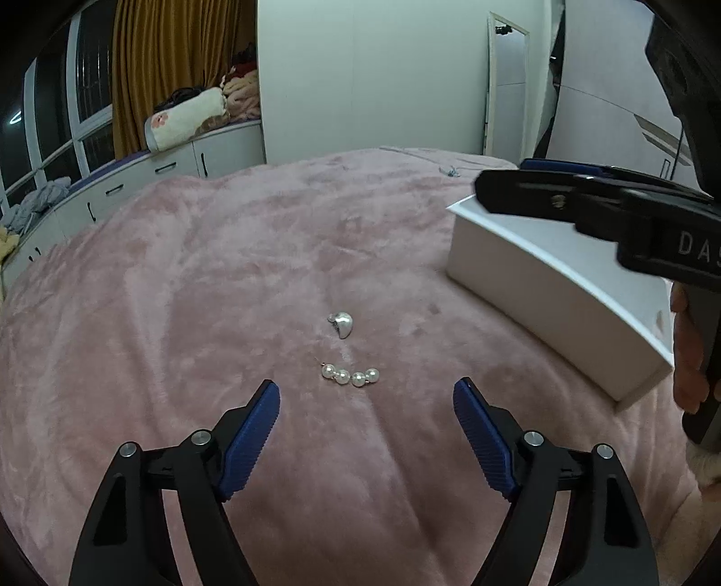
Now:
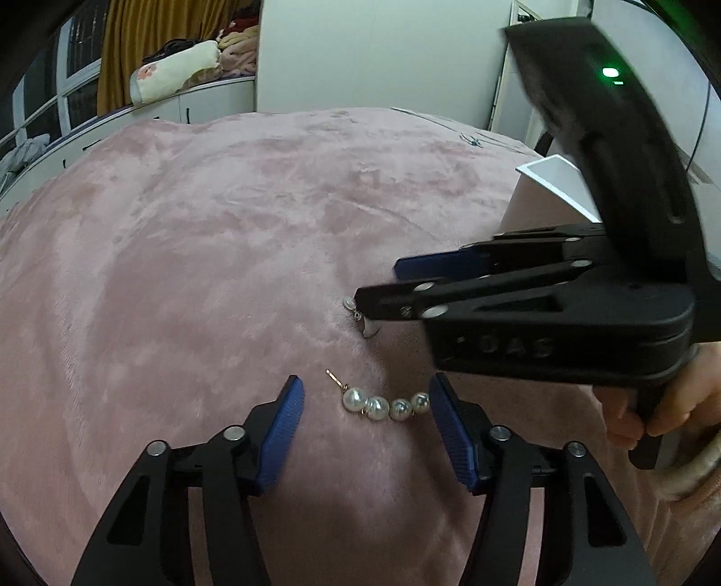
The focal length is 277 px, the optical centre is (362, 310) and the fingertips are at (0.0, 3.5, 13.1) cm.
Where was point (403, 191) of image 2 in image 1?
[379, 231]
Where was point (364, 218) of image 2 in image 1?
[345, 259]
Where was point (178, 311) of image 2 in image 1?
[224, 326]
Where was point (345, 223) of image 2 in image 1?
[331, 264]
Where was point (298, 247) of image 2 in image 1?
[299, 283]
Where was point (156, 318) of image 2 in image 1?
[210, 330]
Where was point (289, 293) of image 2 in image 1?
[292, 313]
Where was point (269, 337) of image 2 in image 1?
[280, 338]
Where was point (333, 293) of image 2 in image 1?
[321, 311]
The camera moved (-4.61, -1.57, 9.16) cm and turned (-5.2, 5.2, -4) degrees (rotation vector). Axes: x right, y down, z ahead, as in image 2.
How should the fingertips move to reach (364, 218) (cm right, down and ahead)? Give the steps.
Match in image 1: (345, 259)
Lens distortion: small
With the camera's turn undone = (345, 259) rotated by (5.2, -5.2, 4) degrees = (324, 230)
Parallax in x = 324 − 364 = -40 px
Pixels from centre = 324 − 362 = -38 px
Depth = (focal length × move right − pixels from centre × move ahead) / parallax = (277 × (-4.61) − (-38) × 9.16) / (-40) = (-1276.97 − (-348.08)) / (-40) = -928.89 / (-40) = 23.2 cm
Right of the camera ≈ 0.1 cm
Down from the camera ≈ -8.1 cm
Offset = (right, down, depth) − fingertips = (0.1, -8.1, 23.2) − (0.0, 3.5, 13.1) = (0.1, -11.6, 10.1) cm
Is that point where the fingertips would close? no
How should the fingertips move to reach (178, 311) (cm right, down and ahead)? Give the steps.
Match in image 1: (224, 326)
Lens distortion: large, but it mostly cancels out here
With the camera's turn undone = (224, 326) rotated by (5.2, -5.2, 4) degrees = (191, 290)
Parallax in y = 290 − 311 = -21 px
Pixels from centre = 290 − 310 = -20 px
Depth = (focal length × move down − pixels from centre × move ahead) / parallax = (277 × (-1.57) − (-20) × 9.16) / (-21) = (-434.89 − (-183.2)) / (-21) = -251.69 / (-21) = 12.0 cm
Right of the camera ≈ -9.5 cm
Down from the camera ≈ 0.0 cm
Offset = (right, down, depth) − fingertips = (-9.5, 0.0, 12.0) − (0.0, 3.5, 13.1) = (-9.5, -3.5, -1.1) cm
Is that point where the fingertips would close? no
